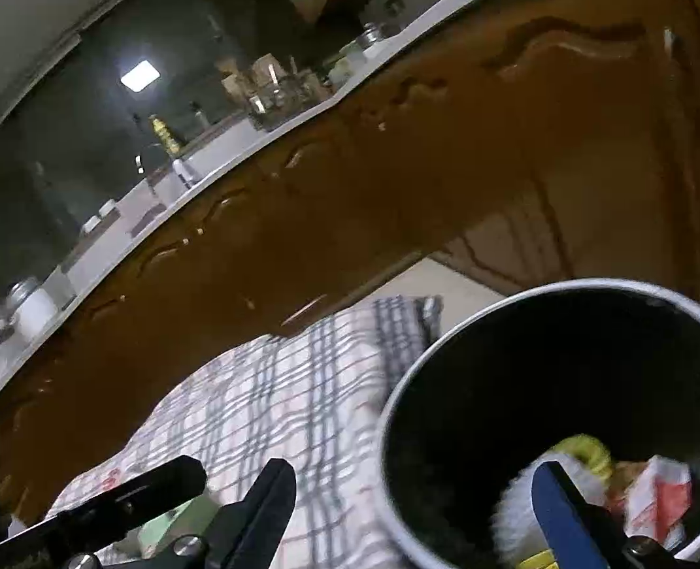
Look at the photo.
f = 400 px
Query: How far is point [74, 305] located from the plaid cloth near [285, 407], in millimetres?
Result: Roughly 1518 millimetres
